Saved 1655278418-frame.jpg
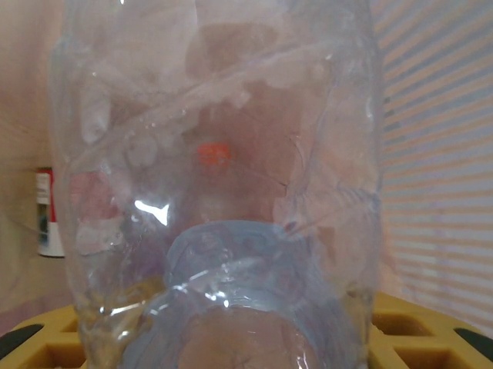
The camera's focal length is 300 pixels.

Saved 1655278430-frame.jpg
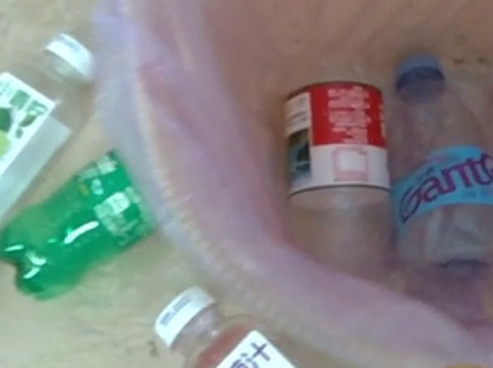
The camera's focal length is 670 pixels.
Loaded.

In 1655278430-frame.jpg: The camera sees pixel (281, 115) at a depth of 432 mm.
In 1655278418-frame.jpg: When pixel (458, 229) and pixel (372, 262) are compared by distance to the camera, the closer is pixel (458, 229).
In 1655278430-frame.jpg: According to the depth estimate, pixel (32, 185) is 489 mm from the camera.
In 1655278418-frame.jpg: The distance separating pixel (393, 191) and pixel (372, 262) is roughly 100 mm.
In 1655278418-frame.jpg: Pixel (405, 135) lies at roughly 380 mm from the camera.
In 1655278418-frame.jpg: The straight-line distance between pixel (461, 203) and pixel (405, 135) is 117 mm.
